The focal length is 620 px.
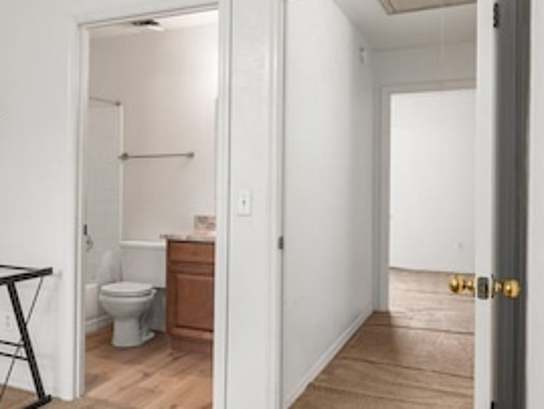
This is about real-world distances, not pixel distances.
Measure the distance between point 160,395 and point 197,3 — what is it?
2098mm

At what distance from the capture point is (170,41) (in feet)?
16.9

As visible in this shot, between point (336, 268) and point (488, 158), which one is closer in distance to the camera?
point (488, 158)

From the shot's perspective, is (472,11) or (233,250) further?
(472,11)

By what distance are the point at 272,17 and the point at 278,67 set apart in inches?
8.8

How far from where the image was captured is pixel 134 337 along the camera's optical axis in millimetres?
4391

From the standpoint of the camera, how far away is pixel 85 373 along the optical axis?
3.67m

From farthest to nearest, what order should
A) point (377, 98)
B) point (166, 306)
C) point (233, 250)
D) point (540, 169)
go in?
point (377, 98) → point (166, 306) → point (233, 250) → point (540, 169)

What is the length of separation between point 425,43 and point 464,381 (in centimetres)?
310

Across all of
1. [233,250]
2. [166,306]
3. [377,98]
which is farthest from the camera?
[377,98]

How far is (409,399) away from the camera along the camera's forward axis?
12.0 ft

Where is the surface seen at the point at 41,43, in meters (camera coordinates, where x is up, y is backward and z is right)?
(0.90, -3.24, -1.28)

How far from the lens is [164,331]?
15.4ft

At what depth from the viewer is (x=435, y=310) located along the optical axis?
6.35 m

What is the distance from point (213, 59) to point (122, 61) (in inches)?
31.4

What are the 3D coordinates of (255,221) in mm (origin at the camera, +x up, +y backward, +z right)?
(-77, -2846, -91)

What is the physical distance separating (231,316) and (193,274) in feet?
5.00

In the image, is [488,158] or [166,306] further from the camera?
[166,306]

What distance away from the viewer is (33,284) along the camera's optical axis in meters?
3.28

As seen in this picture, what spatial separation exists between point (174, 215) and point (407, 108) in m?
4.93

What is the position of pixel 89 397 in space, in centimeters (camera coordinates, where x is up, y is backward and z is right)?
(-106, -326, -100)

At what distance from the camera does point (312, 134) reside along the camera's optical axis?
12.8ft

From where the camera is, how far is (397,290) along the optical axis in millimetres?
7559
